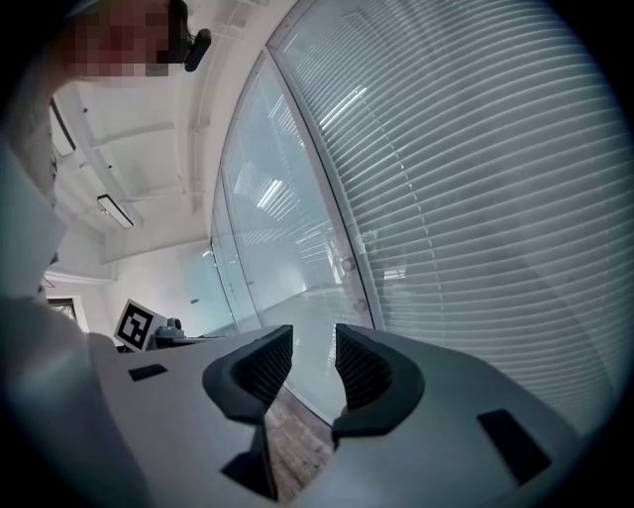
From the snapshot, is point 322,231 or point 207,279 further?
point 207,279

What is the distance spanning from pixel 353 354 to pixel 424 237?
0.909 feet

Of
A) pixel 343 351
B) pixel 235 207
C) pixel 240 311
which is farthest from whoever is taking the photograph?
pixel 240 311

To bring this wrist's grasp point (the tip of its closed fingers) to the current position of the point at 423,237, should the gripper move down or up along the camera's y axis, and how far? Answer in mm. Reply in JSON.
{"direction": "up", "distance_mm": 80}

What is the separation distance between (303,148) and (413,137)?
11.79 inches

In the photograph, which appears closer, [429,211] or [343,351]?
[343,351]

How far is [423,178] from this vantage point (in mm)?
232

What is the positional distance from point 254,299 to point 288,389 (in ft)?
3.56

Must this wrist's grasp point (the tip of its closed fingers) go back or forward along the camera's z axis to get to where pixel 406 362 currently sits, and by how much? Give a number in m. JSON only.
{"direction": "back", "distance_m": 0.054}

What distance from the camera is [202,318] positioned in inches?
115.22

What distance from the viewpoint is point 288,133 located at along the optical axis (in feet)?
1.42

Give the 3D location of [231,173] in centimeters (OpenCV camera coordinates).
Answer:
(-66.1, -61.2, 100.3)

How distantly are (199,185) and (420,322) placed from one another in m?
3.94

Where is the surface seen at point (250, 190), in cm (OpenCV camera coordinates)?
(-36.7, -33.7, 76.4)

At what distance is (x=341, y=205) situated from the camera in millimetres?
357

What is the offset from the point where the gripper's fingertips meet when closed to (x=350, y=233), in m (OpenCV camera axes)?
(0.091, -0.096, 0.253)

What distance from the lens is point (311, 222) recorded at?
1.464ft

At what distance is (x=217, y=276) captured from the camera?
11.087 feet

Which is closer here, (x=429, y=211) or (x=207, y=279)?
(x=429, y=211)

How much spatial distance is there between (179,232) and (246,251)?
3609mm

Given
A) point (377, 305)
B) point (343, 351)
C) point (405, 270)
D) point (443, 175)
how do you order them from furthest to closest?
point (377, 305) → point (405, 270) → point (443, 175) → point (343, 351)

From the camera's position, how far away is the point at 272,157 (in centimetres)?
53.4

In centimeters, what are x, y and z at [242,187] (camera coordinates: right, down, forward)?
(-46.9, -40.9, 85.5)

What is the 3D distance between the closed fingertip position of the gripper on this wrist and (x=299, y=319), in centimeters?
60.6

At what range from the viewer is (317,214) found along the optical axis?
420mm

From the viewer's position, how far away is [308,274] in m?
0.52

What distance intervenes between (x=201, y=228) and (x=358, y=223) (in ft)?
14.34
